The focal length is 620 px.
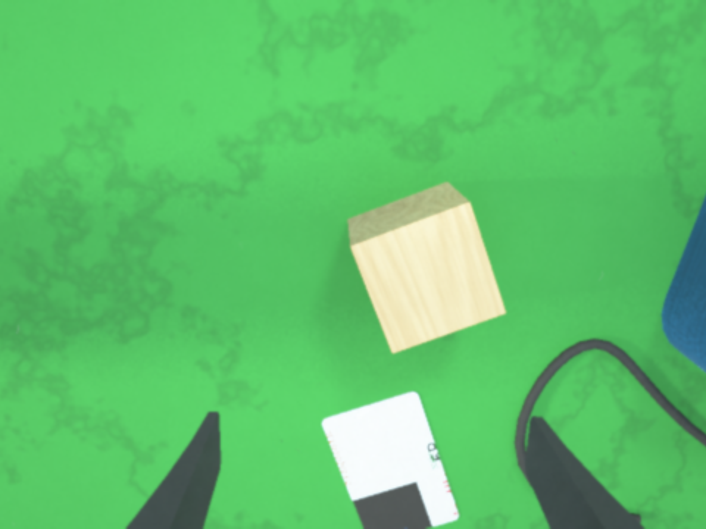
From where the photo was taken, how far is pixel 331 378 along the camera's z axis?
33.0 cm

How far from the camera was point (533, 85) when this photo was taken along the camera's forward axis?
290mm

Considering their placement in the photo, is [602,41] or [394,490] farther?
[394,490]

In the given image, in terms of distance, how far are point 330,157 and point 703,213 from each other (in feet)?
0.605

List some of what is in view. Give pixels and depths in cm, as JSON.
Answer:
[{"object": "card", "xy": [391, 465], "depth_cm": 34.5}, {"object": "cube", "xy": [425, 266], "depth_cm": 25.9}]

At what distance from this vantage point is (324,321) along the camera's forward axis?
0.320m

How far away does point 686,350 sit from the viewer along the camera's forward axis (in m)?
0.309

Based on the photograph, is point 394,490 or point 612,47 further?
point 394,490

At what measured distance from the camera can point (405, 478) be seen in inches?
13.69

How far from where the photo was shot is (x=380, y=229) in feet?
0.863

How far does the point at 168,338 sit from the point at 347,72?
160mm

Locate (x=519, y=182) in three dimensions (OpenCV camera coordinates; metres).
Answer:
(0.081, -0.040, 0.303)

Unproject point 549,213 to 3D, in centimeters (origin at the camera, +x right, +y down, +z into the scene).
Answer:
(9.7, -2.5, 30.8)

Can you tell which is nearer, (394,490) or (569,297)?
(569,297)

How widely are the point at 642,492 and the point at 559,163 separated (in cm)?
19.8

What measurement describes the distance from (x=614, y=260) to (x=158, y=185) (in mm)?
229

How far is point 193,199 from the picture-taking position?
0.985ft

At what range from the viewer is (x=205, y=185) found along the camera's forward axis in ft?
0.979
